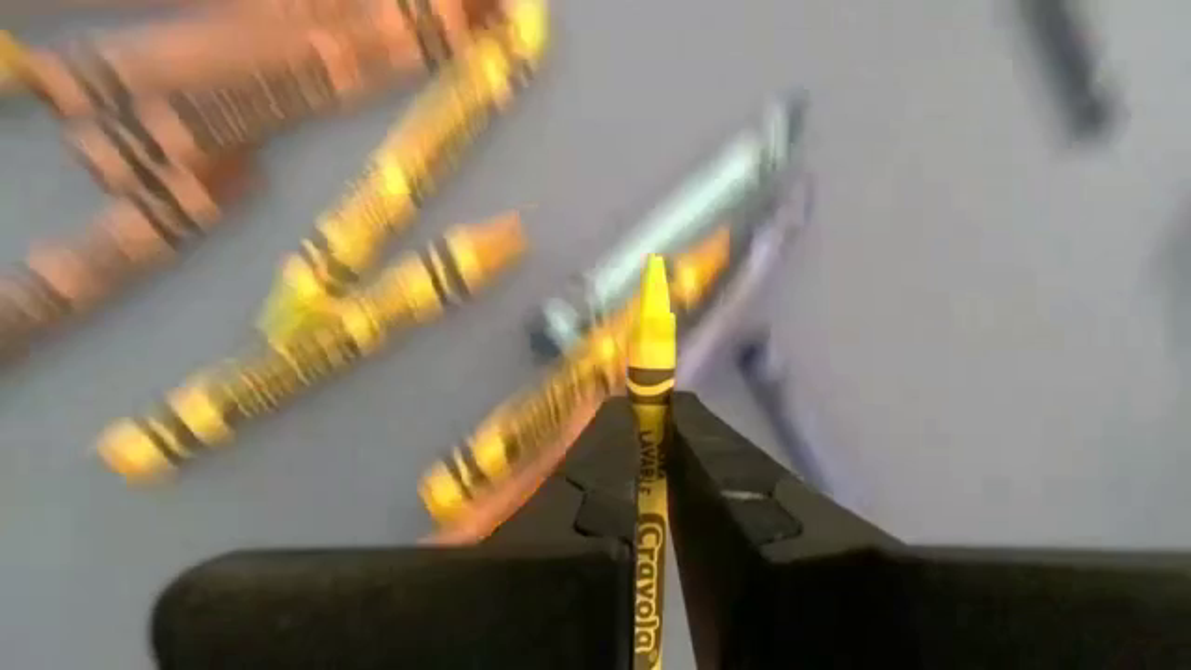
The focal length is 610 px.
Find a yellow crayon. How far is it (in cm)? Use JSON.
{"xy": [432, 280], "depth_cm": 13.0}
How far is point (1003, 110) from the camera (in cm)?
17.7
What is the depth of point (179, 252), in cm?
12.1
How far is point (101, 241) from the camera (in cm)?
11.4
